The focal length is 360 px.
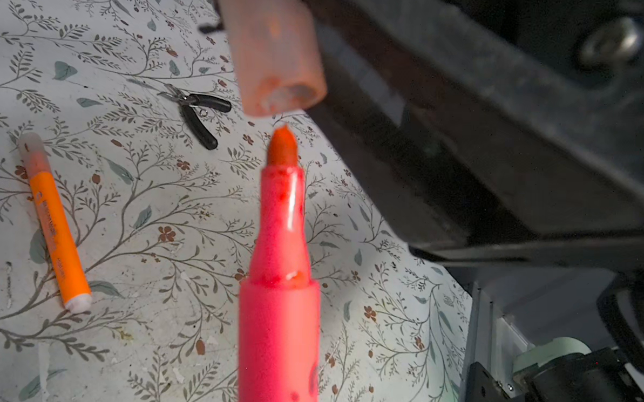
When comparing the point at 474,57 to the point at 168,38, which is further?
the point at 168,38

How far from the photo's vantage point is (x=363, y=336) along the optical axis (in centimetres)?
37.4

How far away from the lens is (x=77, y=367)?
183 millimetres

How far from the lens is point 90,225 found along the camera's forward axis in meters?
0.244

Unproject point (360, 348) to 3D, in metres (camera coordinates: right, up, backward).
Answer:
(0.036, -0.138, -0.359)

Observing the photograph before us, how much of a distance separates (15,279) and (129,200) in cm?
10.5

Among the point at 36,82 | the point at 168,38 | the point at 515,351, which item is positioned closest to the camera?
the point at 36,82

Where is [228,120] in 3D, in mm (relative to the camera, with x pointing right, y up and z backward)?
(-122, 95, -465)

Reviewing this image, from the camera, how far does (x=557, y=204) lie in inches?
2.64

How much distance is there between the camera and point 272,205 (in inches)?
2.47

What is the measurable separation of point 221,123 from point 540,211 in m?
0.422

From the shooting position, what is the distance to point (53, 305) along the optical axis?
0.195 metres

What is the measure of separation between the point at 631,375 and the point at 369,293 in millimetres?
226

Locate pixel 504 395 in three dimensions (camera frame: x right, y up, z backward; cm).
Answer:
(22.5, -23.0, -47.2)

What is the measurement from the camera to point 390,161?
0.084 meters

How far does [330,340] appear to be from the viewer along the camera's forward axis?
33.7 cm

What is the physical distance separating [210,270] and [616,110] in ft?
0.909

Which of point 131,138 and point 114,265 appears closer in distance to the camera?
point 114,265

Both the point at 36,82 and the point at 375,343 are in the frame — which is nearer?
the point at 36,82

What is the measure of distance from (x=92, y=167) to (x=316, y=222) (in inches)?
10.05

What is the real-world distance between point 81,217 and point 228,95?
30.1cm

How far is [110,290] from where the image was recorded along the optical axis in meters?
0.225

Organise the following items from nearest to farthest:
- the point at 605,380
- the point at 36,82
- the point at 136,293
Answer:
1. the point at 136,293
2. the point at 36,82
3. the point at 605,380
